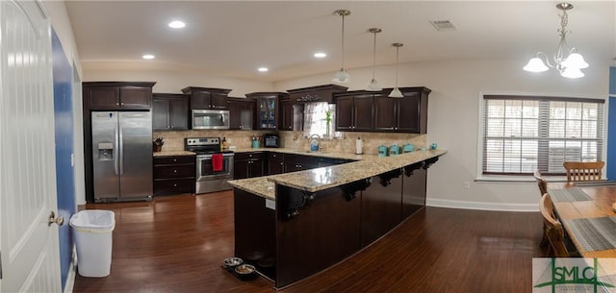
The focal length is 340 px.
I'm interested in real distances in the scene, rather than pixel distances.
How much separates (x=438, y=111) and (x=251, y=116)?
13.3ft

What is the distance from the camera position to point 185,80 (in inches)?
279

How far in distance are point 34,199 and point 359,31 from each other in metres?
3.47

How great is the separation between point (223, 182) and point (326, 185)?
15.7ft

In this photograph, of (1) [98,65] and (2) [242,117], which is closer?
(1) [98,65]

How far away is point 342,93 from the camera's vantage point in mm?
6344

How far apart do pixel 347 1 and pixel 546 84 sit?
4064 mm

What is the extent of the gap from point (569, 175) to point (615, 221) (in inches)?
78.6

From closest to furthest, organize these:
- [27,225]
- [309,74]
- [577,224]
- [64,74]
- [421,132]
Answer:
1. [27,225]
2. [577,224]
3. [64,74]
4. [421,132]
5. [309,74]

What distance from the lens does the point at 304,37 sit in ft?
14.2

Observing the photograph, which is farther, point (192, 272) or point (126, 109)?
point (126, 109)

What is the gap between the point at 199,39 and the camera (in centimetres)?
445

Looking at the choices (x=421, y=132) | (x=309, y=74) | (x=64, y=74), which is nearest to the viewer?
(x=64, y=74)

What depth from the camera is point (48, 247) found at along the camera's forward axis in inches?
69.7

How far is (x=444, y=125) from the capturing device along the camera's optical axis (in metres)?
5.70

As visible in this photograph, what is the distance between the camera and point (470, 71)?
550cm

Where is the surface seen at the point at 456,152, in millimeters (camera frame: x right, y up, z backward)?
(2477, -96, -5660)

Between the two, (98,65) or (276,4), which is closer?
(276,4)

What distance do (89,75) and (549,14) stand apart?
7049mm

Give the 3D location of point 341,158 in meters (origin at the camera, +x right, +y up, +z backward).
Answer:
(0.58, -0.20, -5.93)

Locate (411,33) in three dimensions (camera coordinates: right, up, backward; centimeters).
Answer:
(123, 135, -405)

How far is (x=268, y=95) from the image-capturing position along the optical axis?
7.69 m

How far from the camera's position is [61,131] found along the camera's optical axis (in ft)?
8.13
